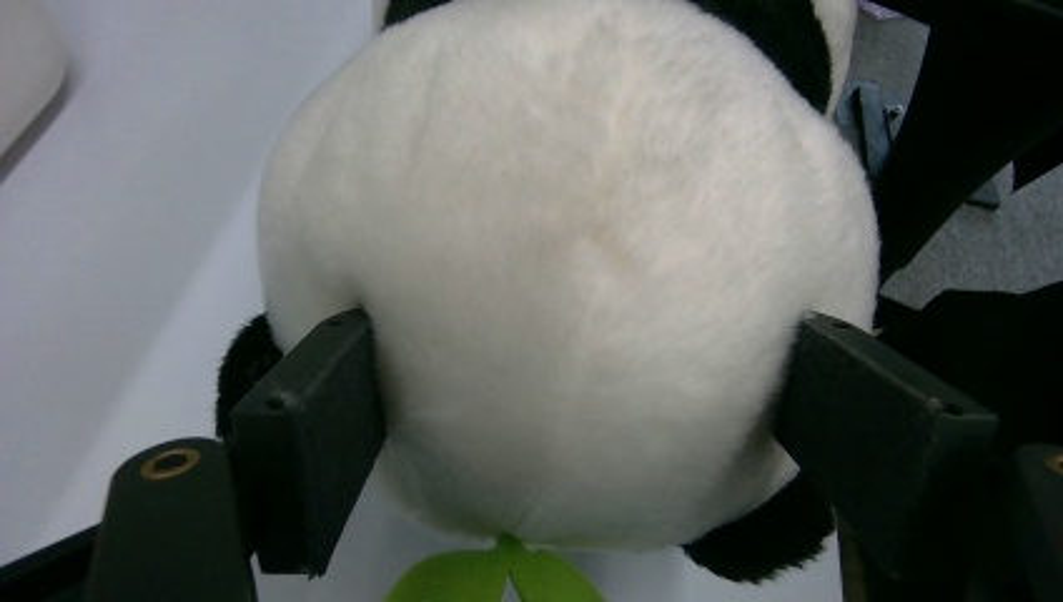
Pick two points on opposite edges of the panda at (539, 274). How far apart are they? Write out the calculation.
True size ≈ 10.8 cm
Opposite edges: (261, 274), (876, 274)
Apparent size = 876 - 261 = 615 px
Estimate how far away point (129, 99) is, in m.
0.23
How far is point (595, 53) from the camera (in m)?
0.08
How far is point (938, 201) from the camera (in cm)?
40.2
